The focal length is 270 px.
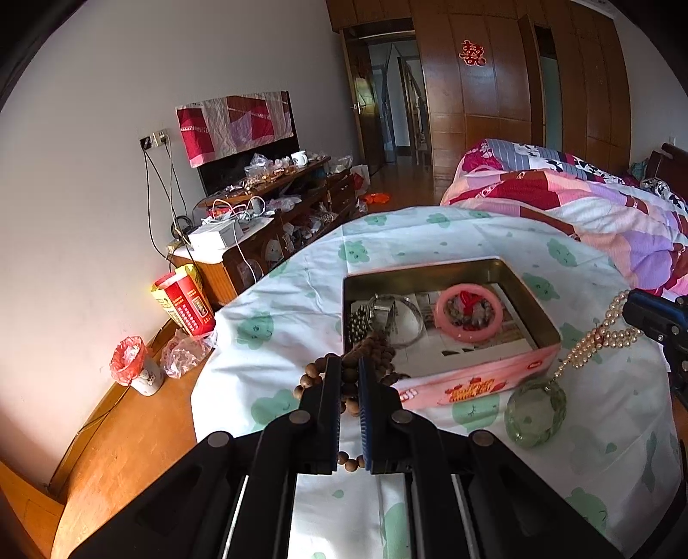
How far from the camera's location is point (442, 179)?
9.133ft

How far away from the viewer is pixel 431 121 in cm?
241.1

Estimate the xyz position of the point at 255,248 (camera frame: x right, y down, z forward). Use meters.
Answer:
(-0.422, -0.219, 1.162)

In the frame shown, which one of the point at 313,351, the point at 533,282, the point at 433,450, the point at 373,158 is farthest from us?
the point at 373,158

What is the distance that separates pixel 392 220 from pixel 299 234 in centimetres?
116.2

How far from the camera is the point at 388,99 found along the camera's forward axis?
3.589 metres

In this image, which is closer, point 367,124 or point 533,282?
point 533,282

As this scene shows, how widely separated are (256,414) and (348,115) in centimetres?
315.6

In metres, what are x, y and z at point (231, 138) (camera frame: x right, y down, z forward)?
(-0.638, -0.872, 1.175)

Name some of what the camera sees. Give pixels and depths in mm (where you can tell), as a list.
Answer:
- green bangle (535, 413)
- wooden floor (107, 429)
- open pink tin (430, 268): 291 mm
- brown wooden bead string (374, 349)
- red box (184, 301): 1075 mm
- pink bangle (468, 312)

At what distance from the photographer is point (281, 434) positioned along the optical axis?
6.8 cm

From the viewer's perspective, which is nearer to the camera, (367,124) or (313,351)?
(313,351)

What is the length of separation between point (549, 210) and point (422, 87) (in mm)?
3513

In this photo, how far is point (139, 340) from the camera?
35.79 inches

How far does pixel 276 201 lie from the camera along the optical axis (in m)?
1.351

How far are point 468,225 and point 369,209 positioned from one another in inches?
72.05

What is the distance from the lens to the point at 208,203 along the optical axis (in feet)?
4.024

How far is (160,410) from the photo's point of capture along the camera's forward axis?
34.33 inches
